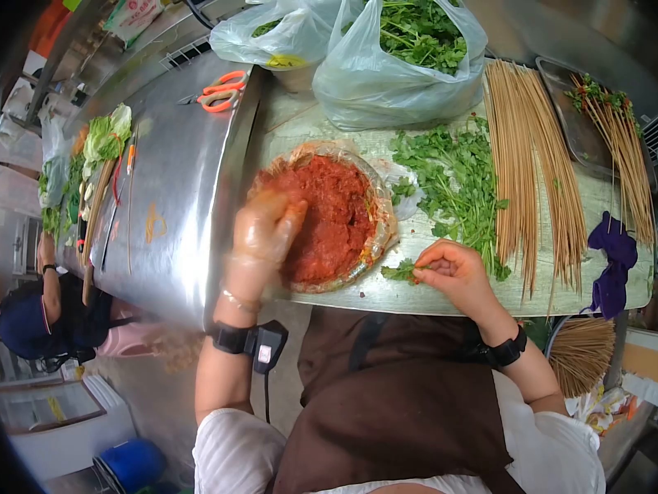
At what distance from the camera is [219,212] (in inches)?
13.64

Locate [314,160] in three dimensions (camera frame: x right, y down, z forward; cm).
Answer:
(-2.3, -12.7, 35.7)

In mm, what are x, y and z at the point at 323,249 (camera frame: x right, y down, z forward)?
(-7, 3, 341)

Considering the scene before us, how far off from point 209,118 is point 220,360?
368mm

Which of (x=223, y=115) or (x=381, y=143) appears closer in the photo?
(x=223, y=115)

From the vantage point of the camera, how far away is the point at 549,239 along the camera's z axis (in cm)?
30.3

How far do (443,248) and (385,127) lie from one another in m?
0.236

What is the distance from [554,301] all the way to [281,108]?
2.066 ft

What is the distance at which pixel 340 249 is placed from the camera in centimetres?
34.0

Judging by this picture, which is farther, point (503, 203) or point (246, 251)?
point (503, 203)

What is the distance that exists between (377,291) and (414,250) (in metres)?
0.083

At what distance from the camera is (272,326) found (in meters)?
0.280

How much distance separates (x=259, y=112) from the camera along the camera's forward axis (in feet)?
1.554

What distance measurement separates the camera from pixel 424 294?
0.355 m

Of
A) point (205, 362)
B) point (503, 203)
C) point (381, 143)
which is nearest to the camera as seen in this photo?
point (205, 362)

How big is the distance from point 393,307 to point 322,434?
22.4cm

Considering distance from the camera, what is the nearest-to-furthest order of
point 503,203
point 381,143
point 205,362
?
point 205,362, point 503,203, point 381,143

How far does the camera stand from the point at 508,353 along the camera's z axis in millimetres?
252

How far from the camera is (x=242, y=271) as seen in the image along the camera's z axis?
262 millimetres

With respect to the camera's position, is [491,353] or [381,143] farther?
[381,143]

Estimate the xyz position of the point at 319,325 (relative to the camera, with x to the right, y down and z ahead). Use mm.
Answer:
(-19, 149, 462)

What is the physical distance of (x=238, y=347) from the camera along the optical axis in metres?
0.267

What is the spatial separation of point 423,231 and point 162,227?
0.418 metres
